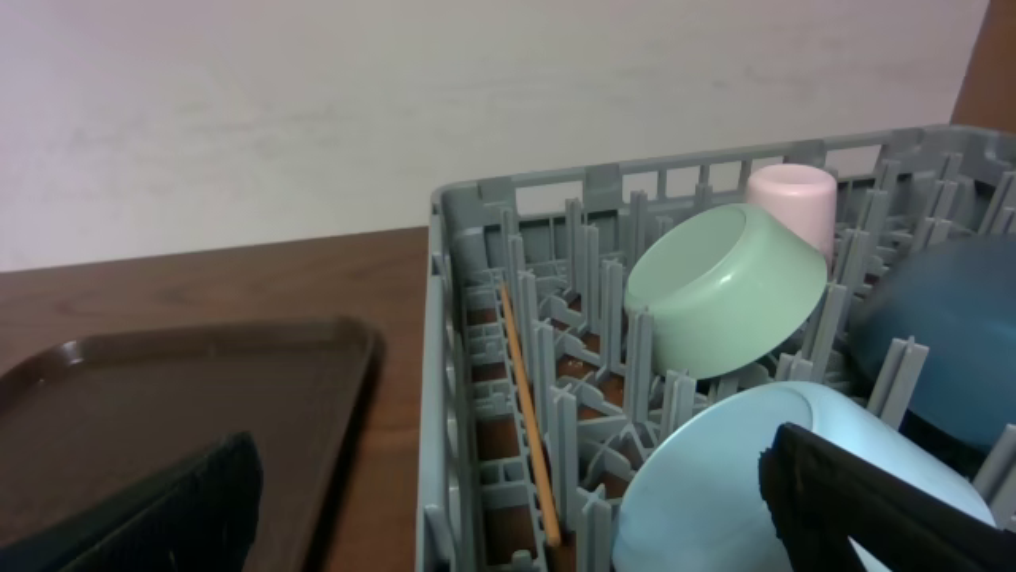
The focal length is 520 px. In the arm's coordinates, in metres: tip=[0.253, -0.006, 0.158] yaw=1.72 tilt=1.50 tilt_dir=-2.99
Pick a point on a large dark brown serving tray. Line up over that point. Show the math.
Large dark brown serving tray: at (118, 402)
Where the gripper would land: below the image
Error right in the image ≈ -0.327 m
Error up in the image ≈ 0.240 m
Image right, in the arm's axes = (cos(yaw), sin(yaw)) = (cos(1.72), sin(1.72)) = (-0.149, 0.989)
Image up, in the arm's axes = (-sin(yaw), cos(yaw)) = (-0.989, -0.149)
Move = error right × image right + error up × image up = -0.327 × (-0.149, 0.989) + 0.240 × (-0.989, -0.149) = (-0.189, -0.359) m
New position = tip + move = (0.253, -0.006) + (-0.189, -0.359) = (0.064, -0.365) m
Distance to move = √((-0.189)² + (-0.359)²) = 0.406 m
Lined up to begin with (within 0.02 m)? 0.406 ≥ 0.02, so no
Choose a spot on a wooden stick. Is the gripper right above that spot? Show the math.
Wooden stick: at (527, 405)
Where the gripper would land: below the image
Error right in the image ≈ -0.002 m
Error up in the image ≈ 0.179 m
Image right, in the arm's axes = (cos(yaw), sin(yaw)) = (cos(1.72), sin(1.72)) = (-0.149, 0.989)
Image up, in the arm's axes = (-sin(yaw), cos(yaw)) = (-0.989, -0.149)
Move = error right × image right + error up × image up = -0.002 × (-0.149, 0.989) + 0.179 × (-0.989, -0.149) = (-0.177, -0.029) m
New position = tip + move = (0.253, -0.006) + (-0.177, -0.029) = (0.076, -0.035) m
Distance to move = √((-0.177)² + (-0.029)²) = 0.179 m
Lined up (within 0.02 m)? 0.179 ≥ 0.02, so no
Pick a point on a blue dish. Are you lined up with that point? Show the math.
Blue dish: at (943, 296)
Where the gripper would land: below the image
Error right in the image ≈ 0.207 m
Error up in the image ≈ 0.150 m
Image right, in the arm's axes = (cos(yaw), sin(yaw)) = (cos(1.72), sin(1.72)) = (-0.149, 0.989)
Image up, in the arm's axes = (-sin(yaw), cos(yaw)) = (-0.989, -0.149)
Move = error right × image right + error up × image up = 0.207 × (-0.149, 0.989) + 0.150 × (-0.989, -0.149) = (-0.179, 0.182) m
New position = tip + move = (0.253, -0.006) + (-0.179, 0.182) = (0.074, 0.176) m
Distance to move = √((-0.179)² + 0.182²) = 0.255 m
Lined up (within 0.02 m)? 0.255 ≥ 0.02, so no
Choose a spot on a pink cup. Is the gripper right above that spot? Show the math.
Pink cup: at (791, 189)
Where the gripper would land: below the image
Error right in the image ≈ 0.191 m
Error up in the image ≈ 0.274 m
Image right, in the arm's axes = (cos(yaw), sin(yaw)) = (cos(1.72), sin(1.72)) = (-0.149, 0.989)
Image up, in the arm's axes = (-sin(yaw), cos(yaw)) = (-0.989, -0.149)
Move = error right × image right + error up × image up = 0.191 × (-0.149, 0.989) + 0.274 × (-0.989, -0.149) = (-0.299, 0.148) m
New position = tip + move = (0.253, -0.006) + (-0.299, 0.148) = (-0.046, 0.142) m
Distance to move = √((-0.299)² + 0.148²) = 0.334 m
Lined up (within 0.02 m)? 0.334 ≥ 0.02, so no
